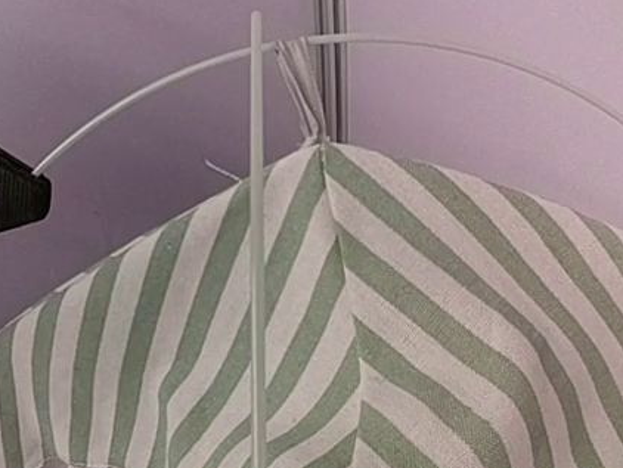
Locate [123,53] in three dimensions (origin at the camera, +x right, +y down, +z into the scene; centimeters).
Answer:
(-20.4, -20.5, 51.2)

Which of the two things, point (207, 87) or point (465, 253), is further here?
point (207, 87)

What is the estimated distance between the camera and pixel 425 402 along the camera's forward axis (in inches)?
4.49

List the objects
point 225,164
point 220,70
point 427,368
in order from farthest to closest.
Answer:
point 225,164, point 220,70, point 427,368

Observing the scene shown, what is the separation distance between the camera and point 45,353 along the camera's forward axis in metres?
0.16

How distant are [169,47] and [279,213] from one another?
19.16 inches

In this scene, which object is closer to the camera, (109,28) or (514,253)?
(514,253)

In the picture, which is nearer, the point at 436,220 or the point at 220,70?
the point at 436,220

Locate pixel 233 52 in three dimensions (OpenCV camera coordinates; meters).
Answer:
(-0.092, -0.226, 0.593)

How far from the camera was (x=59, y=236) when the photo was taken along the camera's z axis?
0.56 m

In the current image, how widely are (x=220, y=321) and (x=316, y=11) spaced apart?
0.59 m

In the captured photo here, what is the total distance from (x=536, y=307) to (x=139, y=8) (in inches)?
20.40

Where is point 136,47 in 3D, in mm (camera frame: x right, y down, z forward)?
(-191, -213, 518)

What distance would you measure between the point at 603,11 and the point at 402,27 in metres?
0.25

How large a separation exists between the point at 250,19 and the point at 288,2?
0.199 ft

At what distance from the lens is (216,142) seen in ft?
2.09

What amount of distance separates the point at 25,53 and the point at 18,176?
0.39 metres

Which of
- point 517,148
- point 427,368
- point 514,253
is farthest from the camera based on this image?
point 517,148

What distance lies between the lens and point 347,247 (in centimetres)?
12.9

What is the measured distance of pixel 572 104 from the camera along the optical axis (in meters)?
0.42

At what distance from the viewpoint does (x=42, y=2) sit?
431 mm

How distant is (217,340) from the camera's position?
141mm

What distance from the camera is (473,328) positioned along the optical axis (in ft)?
0.41
